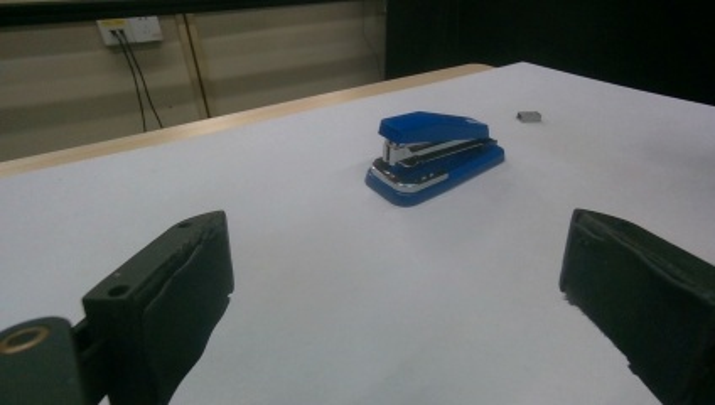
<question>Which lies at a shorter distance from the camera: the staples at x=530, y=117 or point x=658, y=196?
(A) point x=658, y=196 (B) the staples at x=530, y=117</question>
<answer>(A) point x=658, y=196</answer>
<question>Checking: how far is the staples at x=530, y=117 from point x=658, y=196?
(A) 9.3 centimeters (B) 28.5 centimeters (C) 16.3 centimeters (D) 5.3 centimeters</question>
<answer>(C) 16.3 centimeters</answer>
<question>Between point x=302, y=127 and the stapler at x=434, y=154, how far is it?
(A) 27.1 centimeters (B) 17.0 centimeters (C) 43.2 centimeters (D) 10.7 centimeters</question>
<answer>(B) 17.0 centimeters</answer>
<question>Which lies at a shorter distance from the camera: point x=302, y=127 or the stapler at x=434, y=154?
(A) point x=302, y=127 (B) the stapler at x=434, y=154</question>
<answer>(B) the stapler at x=434, y=154</answer>
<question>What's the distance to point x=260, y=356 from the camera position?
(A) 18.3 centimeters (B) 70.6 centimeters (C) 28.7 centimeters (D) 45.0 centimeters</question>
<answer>(A) 18.3 centimeters</answer>
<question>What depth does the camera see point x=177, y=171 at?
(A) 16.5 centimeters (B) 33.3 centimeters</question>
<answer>(B) 33.3 centimeters</answer>
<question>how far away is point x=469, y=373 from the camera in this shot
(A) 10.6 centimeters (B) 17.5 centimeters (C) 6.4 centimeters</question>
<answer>(B) 17.5 centimeters</answer>
